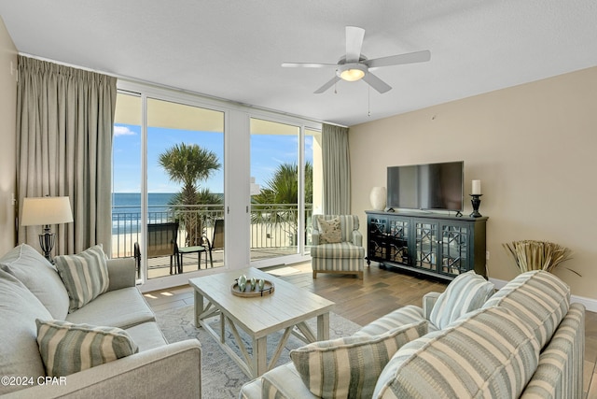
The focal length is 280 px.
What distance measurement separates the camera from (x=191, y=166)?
4.19 metres

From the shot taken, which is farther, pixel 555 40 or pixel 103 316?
pixel 555 40

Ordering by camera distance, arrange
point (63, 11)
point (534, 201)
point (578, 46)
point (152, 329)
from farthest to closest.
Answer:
point (534, 201) > point (578, 46) > point (63, 11) > point (152, 329)

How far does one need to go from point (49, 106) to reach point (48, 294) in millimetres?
2137

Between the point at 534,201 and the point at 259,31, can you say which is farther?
the point at 534,201

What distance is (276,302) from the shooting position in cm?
208

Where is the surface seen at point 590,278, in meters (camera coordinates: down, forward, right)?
(0.85, 2.99, 3.11)

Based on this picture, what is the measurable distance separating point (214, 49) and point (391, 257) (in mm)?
3692

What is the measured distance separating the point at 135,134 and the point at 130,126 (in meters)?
0.27

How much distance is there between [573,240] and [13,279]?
4.73 metres

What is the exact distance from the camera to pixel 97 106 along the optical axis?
3059mm

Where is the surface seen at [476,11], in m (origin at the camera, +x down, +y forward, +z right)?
(-1.36, 2.03, 1.29)

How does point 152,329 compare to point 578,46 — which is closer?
point 152,329

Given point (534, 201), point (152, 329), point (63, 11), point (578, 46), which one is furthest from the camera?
point (534, 201)

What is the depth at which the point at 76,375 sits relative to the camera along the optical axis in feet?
3.09

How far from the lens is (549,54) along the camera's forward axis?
265cm

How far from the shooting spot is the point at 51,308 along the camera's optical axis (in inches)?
62.1

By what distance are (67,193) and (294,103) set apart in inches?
117

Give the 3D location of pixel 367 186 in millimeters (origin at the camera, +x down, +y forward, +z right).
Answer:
(-248, 5312, 1319)

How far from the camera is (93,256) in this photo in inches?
87.8

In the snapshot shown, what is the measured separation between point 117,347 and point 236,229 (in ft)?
10.5

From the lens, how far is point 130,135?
13.1 feet

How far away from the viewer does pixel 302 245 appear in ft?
16.9
